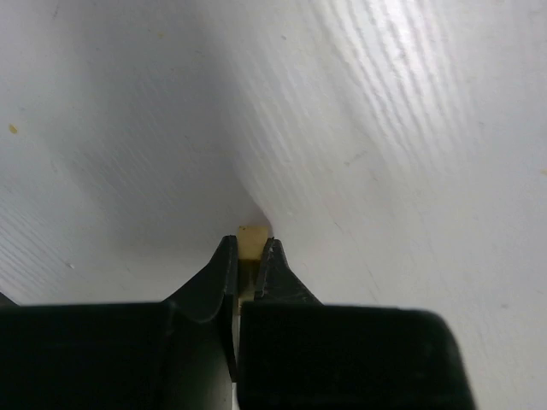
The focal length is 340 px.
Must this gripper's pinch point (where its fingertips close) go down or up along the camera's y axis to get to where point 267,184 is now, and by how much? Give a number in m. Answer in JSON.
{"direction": "up", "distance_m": 0.027}

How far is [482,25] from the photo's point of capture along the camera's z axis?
109 mm

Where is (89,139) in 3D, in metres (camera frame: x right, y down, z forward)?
(-0.071, -0.027, 0.133)

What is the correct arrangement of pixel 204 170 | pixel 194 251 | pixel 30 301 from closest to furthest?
pixel 204 170, pixel 194 251, pixel 30 301

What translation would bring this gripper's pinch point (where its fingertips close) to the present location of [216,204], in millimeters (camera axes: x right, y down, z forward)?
(-17, -18, -1)

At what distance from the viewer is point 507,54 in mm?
114

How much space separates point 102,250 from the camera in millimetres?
163

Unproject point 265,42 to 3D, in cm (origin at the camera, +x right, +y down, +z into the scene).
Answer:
(-0.1, -5.6, 11.3)

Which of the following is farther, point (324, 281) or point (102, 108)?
point (324, 281)

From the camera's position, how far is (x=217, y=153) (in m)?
0.135

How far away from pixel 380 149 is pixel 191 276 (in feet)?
0.358

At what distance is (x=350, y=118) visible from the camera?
4.98 inches

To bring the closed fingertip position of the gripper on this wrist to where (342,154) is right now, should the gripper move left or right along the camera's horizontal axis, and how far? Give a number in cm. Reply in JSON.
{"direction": "right", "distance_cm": 3.5}

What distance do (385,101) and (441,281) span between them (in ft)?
0.333

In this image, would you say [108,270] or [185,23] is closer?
[185,23]

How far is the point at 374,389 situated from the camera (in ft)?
0.096

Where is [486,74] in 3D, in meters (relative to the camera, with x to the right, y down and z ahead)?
(0.078, -0.047, 0.118)

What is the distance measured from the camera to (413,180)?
140 mm

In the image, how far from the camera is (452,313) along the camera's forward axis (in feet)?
0.600

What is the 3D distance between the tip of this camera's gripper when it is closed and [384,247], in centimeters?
6.2

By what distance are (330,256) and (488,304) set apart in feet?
0.311

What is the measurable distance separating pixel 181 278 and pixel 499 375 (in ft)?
0.690

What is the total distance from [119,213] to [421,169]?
132 millimetres

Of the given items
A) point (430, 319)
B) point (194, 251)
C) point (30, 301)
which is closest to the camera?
point (430, 319)

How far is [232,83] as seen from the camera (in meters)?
0.120

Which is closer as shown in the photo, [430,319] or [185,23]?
[430,319]

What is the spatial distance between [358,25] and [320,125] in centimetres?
3.5
